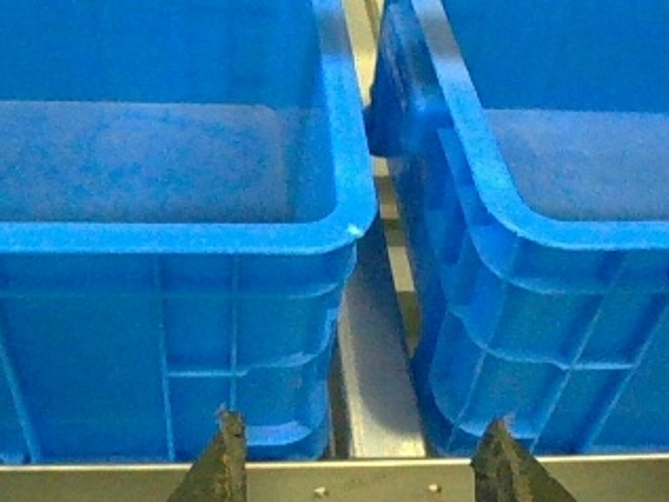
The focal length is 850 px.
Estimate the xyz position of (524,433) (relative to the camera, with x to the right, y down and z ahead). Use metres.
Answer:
(0.088, 0.086, 0.399)

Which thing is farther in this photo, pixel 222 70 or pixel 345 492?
pixel 222 70

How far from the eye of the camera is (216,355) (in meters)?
0.34

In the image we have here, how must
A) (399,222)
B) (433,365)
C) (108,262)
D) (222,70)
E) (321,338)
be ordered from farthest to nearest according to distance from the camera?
1. (222,70)
2. (399,222)
3. (433,365)
4. (321,338)
5. (108,262)

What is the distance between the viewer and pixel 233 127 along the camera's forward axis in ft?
1.96

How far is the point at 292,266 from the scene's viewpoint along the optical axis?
308 millimetres

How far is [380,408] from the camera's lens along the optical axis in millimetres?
428

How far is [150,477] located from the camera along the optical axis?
389mm

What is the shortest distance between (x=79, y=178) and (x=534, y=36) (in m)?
0.33

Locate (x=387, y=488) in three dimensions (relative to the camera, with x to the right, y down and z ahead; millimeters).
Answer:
(26, 118, 418)

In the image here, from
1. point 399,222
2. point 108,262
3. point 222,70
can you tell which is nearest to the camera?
point 108,262

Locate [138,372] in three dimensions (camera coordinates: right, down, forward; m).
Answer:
(-0.081, 0.051, 0.344)

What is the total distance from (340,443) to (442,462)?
5.2cm

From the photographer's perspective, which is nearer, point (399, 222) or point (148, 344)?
point (148, 344)

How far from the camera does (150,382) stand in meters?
0.35

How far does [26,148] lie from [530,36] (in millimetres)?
357

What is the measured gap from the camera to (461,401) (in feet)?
1.29

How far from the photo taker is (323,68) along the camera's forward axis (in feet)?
1.29

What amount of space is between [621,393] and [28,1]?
428 millimetres

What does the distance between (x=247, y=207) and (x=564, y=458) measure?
0.810 ft

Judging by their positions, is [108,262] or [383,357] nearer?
[108,262]

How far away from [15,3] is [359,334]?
313 mm

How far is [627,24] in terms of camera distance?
611 mm
